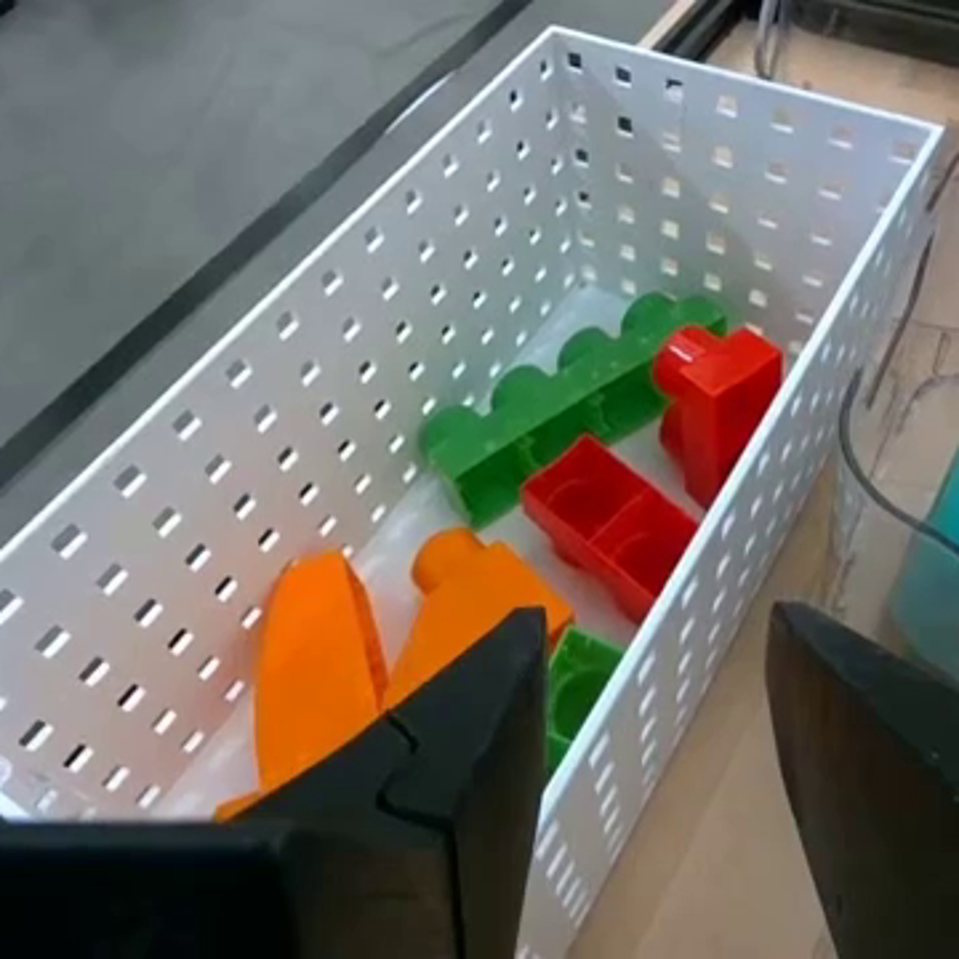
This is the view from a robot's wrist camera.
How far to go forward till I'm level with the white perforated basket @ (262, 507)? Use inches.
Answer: 6.0 inches
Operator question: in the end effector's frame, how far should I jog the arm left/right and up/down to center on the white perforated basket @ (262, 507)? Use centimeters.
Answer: 11.1 centimeters to the left, then 4.1 centimeters down
